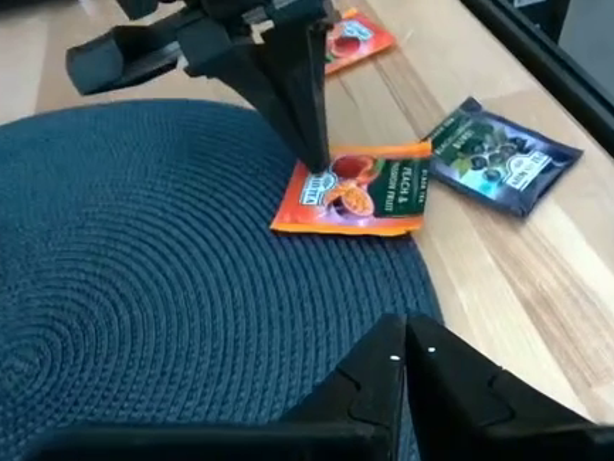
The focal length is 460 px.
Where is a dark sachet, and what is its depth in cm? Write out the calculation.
Pixel: (498, 160)
Opposite edges: (435, 128), (551, 185)
Span in the image = sqrt((551 - 435)^2 + (185 - 128)^2) = 129 px
Actual span: about 7.3 cm
Depth = focal length * actual span / span in the image = 460 * 7.3 / 129 = 26.0 cm
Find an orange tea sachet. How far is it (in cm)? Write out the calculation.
Pixel: (360, 199)
Opposite edges: (288, 184), (426, 190)
Span in the image = sqrt((426 - 288)^2 + (190 - 184)^2) = 138 px
Actual span: about 7.5 cm
Depth = focal length * actual span / span in the image = 460 * 7.5 / 138 = 25.0 cm
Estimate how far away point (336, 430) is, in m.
0.04
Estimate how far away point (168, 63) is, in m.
0.24
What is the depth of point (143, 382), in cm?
19.5
